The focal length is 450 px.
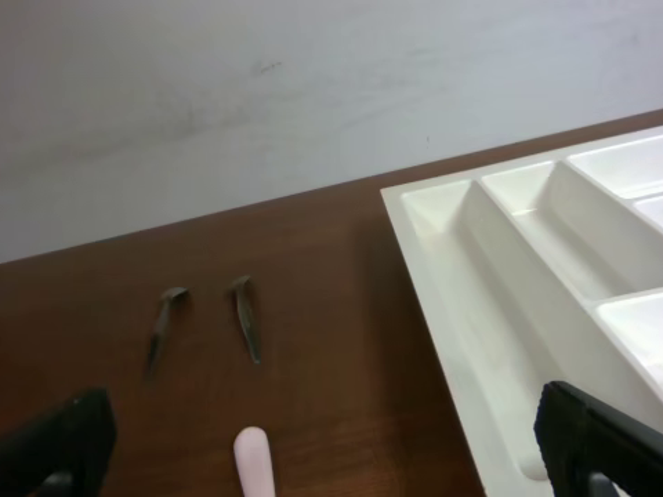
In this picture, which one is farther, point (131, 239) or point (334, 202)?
point (131, 239)

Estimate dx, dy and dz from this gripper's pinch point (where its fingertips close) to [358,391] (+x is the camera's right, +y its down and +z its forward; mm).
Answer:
(20, 65, 216)

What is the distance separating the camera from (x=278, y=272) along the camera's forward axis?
18.18 inches

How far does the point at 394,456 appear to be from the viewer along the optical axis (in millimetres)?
264

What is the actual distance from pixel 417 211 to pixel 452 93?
0.714 feet

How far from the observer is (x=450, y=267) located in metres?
0.409

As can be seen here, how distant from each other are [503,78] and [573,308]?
39.5cm

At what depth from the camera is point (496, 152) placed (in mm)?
593

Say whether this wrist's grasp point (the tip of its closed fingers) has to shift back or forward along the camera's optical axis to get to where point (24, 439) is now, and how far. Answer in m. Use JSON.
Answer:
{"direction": "back", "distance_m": 0.026}

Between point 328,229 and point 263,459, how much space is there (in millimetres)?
284

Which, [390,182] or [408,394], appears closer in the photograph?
[408,394]

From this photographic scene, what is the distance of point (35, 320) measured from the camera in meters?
0.493

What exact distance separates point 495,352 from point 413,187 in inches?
7.52

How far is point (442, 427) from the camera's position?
27.3 cm

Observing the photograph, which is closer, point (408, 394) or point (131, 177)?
point (408, 394)

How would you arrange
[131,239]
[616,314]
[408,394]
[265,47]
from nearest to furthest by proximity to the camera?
[616,314] → [408,394] → [265,47] → [131,239]

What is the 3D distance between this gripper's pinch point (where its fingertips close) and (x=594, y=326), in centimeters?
21.6

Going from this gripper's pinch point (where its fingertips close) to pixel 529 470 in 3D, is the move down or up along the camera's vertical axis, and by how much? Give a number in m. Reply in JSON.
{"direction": "down", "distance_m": 0.086}

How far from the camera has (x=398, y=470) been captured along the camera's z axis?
25.6cm

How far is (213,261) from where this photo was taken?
0.513 meters

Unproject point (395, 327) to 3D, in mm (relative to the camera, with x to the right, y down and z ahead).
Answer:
(51, 63, 356)

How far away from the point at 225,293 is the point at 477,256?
0.246m

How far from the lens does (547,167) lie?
431 millimetres

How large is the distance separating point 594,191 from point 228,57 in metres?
0.420

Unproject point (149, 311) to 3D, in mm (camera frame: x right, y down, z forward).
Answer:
(-185, 64, 456)

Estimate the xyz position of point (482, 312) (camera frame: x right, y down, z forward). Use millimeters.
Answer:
(118, 50, 351)

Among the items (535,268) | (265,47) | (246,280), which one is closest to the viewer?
(535,268)
